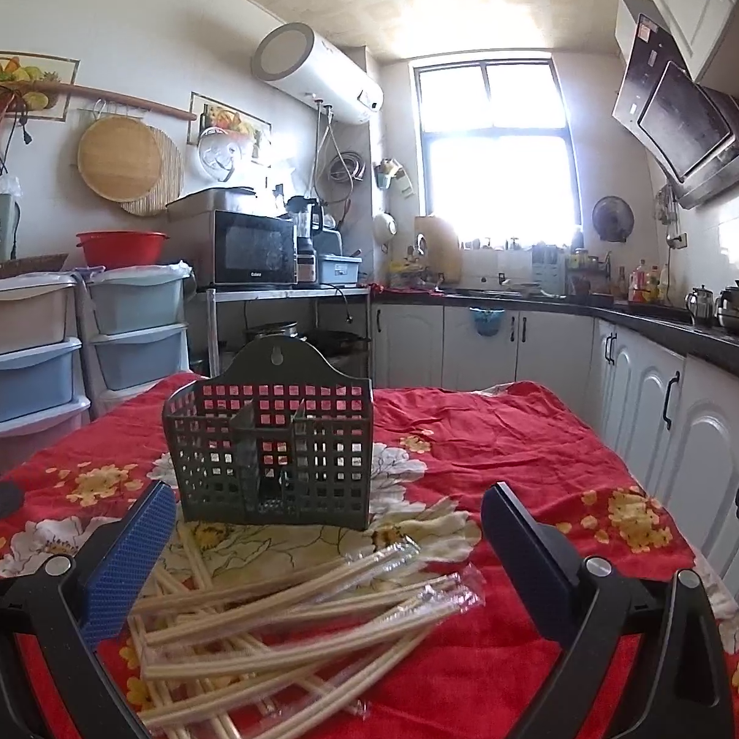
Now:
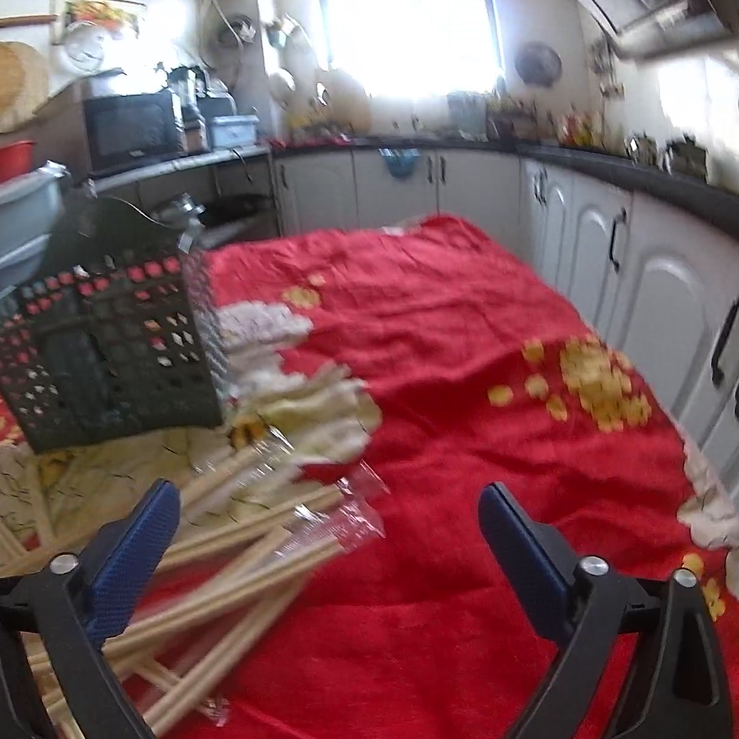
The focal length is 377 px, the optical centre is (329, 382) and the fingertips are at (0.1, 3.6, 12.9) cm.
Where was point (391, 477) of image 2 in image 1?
[488, 574]
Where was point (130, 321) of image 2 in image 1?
[320, 441]
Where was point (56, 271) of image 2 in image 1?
[242, 382]
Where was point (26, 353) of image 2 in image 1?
[217, 442]
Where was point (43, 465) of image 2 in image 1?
[198, 530]
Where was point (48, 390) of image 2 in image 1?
[224, 473]
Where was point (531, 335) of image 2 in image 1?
[589, 487]
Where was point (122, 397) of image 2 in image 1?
[291, 494]
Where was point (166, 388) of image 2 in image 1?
[329, 495]
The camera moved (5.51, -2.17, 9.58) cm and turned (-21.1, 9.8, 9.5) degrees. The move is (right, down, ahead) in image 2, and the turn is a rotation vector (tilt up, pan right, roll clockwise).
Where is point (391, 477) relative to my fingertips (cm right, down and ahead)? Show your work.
Same point in image 1: (488, 574)
Lens distortion: too large to triangulate
Depth by eye ≈ 19.2 cm
Right of the camera ≈ 3.3 cm
Down from the camera ≈ 5.0 cm
Offset = (right, down, depth) - fingertips = (3.3, 5.0, 19.2) - (0.1, 3.6, 12.9) = (3.2, 1.4, 6.3) cm
Between the fingers? no
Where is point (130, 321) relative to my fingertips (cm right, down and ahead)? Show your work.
Same point in image 1: (320, 441)
Lens distortion: too large to triangulate
Depth by eye ≈ 18.9 cm
Right of the camera ≈ -11.2 cm
Down from the camera ≈ -3.5 cm
Offset = (right, down, depth) - fingertips = (-11.2, -3.5, 18.9) - (0.1, 3.6, 12.9) = (-11.3, -7.1, 6.0) cm
Between the fingers? no
